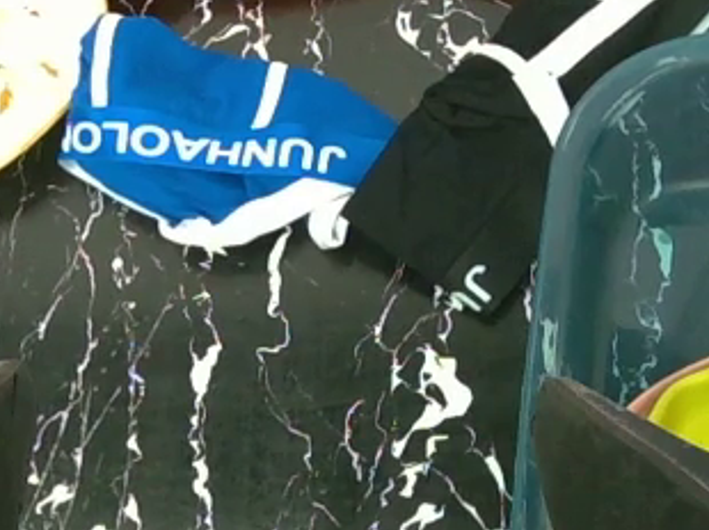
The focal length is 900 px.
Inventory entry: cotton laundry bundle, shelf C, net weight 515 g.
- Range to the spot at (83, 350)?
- 48.4 centimetres
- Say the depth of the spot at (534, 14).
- 51.1 centimetres
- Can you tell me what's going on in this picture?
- A blue garment and a black garment with white trim lie on a dark, white-veined surface beside a teal plastic container, with gripper jaws at the lower edges.
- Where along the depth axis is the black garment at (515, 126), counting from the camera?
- 46.9 centimetres
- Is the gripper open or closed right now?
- The gripper is open.
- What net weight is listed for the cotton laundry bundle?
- The listed net weight is 515 g.
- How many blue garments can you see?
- There is one blue garment.
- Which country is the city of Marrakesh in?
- Morocco
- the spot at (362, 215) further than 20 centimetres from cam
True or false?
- true
